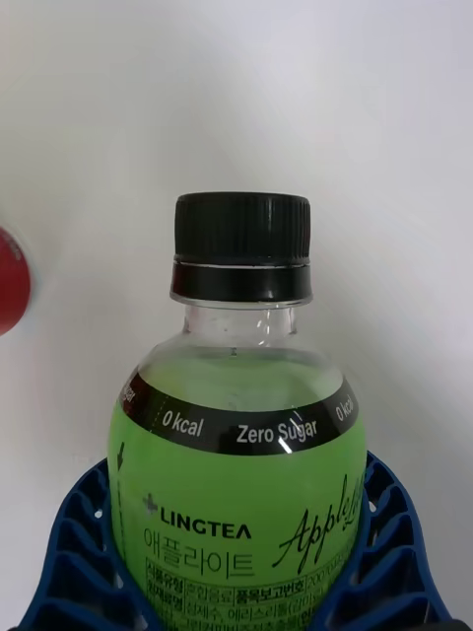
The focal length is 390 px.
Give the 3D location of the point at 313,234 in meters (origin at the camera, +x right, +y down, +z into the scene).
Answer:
(0.030, -0.031, 0.148)

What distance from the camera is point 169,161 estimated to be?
0.151 m

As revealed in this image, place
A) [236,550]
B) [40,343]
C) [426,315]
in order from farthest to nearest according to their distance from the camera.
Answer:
[40,343]
[426,315]
[236,550]

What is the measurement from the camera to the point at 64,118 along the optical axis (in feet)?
0.505

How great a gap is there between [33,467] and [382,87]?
0.217 metres

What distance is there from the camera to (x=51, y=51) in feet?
0.495

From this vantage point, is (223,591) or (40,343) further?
(40,343)

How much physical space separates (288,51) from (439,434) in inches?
6.18

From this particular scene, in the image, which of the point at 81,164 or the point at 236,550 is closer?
the point at 236,550

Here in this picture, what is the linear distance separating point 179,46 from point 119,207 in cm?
6.4

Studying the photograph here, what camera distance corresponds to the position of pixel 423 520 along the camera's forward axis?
159mm

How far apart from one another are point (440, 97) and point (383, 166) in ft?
0.097

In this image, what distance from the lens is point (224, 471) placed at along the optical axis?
0.090 meters

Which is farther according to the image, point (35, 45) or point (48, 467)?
point (48, 467)

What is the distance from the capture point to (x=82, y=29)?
0.148m

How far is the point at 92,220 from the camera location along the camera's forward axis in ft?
0.520

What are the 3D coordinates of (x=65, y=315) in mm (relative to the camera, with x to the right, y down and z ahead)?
(-73, -1, 166)

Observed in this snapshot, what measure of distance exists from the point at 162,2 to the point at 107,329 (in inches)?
5.03

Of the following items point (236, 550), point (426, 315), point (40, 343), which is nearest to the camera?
point (236, 550)

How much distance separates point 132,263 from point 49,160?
54mm

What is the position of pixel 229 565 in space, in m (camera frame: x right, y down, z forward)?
(-0.001, 0.060, 0.093)

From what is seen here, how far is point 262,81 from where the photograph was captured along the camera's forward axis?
5.60 inches

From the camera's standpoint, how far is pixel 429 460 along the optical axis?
15.5 cm
